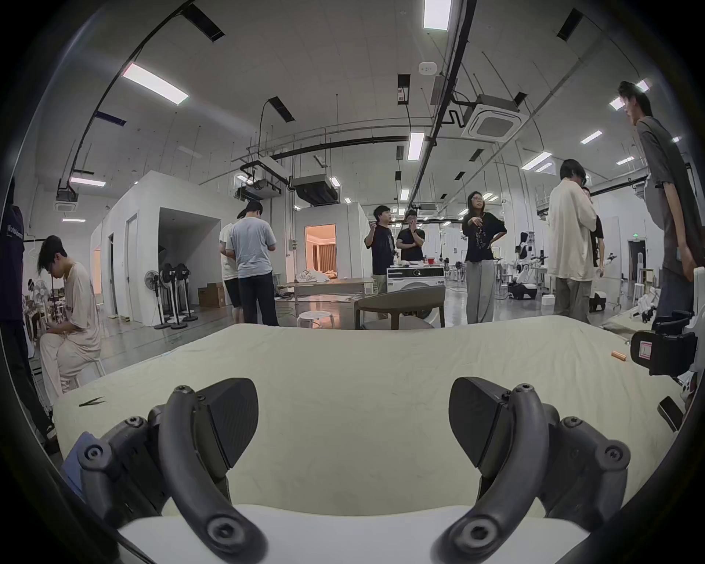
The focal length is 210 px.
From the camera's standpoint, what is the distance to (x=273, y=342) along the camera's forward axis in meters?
0.85

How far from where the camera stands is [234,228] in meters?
1.91

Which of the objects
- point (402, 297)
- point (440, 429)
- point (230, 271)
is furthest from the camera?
point (230, 271)

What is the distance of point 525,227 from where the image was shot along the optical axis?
5.27m

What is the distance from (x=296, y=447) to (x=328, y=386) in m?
0.23

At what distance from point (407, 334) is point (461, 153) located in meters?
8.60

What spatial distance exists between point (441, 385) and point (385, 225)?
2.31 metres

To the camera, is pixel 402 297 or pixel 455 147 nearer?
pixel 402 297

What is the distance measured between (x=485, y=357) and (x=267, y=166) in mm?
5386

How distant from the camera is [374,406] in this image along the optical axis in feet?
1.38

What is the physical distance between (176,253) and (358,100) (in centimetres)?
717.2

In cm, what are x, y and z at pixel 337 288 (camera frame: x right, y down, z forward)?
(-15.4, 6.0, 210.6)

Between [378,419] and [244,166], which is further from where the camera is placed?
[244,166]

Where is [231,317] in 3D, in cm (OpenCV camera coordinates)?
(-243.0, 70.6, 367.1)

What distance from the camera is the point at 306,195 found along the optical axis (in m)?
6.02

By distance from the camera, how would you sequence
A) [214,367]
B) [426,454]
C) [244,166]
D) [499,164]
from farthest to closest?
[499,164]
[244,166]
[214,367]
[426,454]

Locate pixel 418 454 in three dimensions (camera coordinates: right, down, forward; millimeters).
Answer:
(114, 297, 268)

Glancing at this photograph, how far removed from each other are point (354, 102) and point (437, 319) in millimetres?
5716

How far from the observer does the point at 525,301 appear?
3.66 m

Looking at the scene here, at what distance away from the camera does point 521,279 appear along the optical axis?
12.559ft

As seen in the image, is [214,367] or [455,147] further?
[455,147]

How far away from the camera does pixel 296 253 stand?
24.106 ft

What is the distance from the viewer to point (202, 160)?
558.5cm
